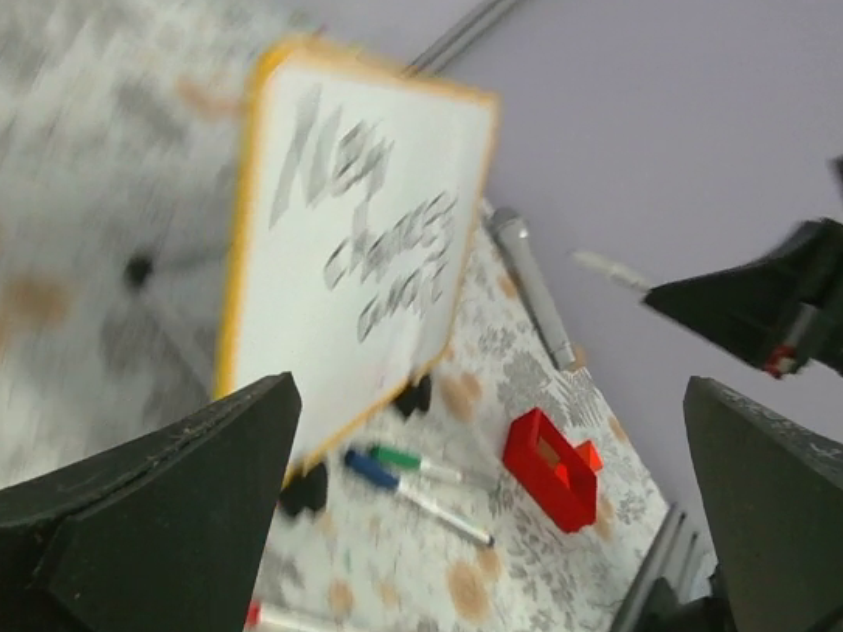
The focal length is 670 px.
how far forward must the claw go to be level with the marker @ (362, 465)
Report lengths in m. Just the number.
0.113
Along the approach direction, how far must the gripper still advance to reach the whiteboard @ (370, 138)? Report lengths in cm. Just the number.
19.5
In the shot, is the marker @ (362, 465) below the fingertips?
yes
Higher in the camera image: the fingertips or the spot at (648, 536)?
the fingertips
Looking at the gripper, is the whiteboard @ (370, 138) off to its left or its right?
left
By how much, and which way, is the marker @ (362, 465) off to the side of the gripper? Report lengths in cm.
left 8.2
